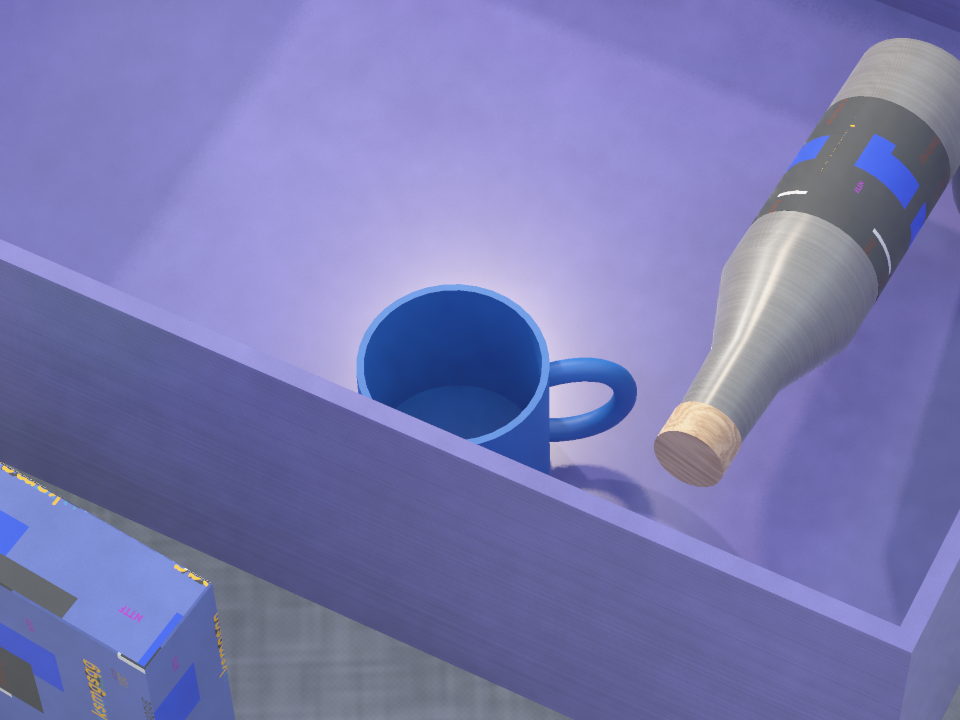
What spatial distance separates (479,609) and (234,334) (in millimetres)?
206

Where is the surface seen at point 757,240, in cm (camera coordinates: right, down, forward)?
(11.2, -4.8, 142.1)

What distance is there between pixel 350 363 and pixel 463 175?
0.110 meters

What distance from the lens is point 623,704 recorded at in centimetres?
139.9

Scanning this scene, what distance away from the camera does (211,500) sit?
1.433 metres

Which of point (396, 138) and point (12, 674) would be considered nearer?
point (12, 674)

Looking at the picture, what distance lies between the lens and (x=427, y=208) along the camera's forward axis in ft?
5.139

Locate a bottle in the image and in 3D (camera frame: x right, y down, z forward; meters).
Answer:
(821,248), at (0.137, -0.045, 1.413)

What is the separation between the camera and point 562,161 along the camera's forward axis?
1579mm

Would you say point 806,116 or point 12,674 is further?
point 806,116

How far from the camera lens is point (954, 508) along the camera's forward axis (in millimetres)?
1479

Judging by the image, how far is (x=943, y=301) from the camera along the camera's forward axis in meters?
1.535

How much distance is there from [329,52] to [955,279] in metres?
0.305

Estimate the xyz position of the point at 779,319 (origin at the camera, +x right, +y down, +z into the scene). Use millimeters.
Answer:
(119, -16, 1400)

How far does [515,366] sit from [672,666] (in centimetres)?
18.2

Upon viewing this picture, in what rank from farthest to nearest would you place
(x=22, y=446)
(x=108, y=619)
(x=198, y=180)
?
(x=198, y=180) > (x=22, y=446) > (x=108, y=619)

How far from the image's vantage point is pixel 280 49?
1.616 m

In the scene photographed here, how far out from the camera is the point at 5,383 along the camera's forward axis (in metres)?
1.439
